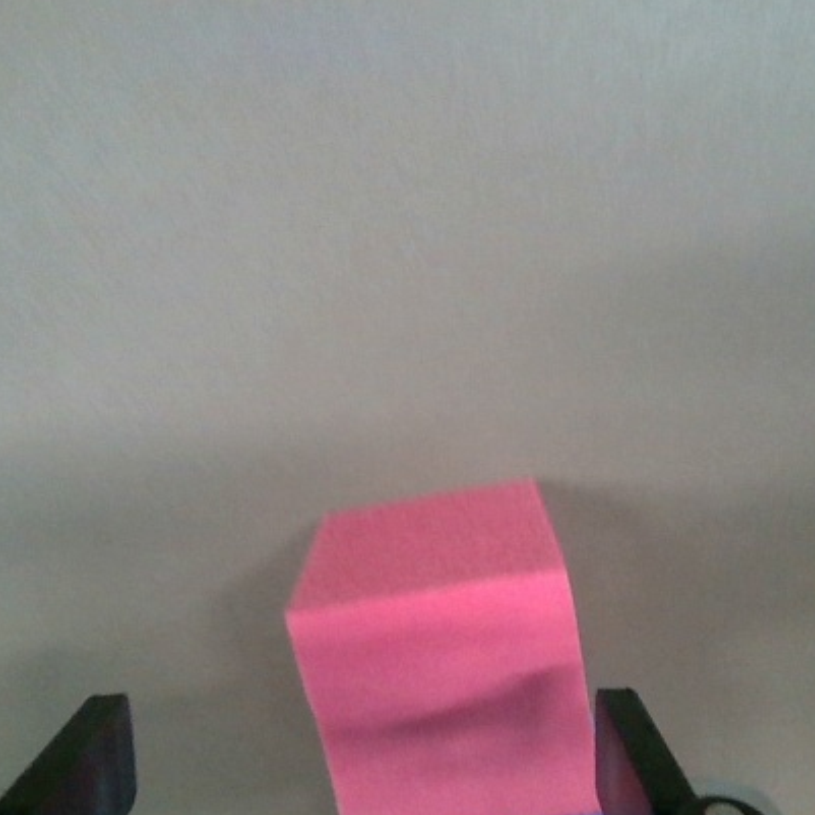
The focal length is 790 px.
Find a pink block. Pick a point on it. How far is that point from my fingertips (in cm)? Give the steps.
Where the fingertips would meet: at (367, 702), depth: about 16.4 cm
Pink block: at (429, 610), depth: about 15.6 cm
Forward = object depth - fingertip depth = 15.6 - 16.4 = -0.8 cm
Right of the fingertips: about 1.3 cm
Down from the fingertips: about -2.1 cm
Straight-line distance = sqrt(forward^2 + right^2 + down^2) = sqrt((-0.8)^2 + 1.3^2 + (-2.1)^2) = 2.6 cm
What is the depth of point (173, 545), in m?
0.221
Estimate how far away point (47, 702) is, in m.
0.234
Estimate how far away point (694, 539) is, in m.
0.215
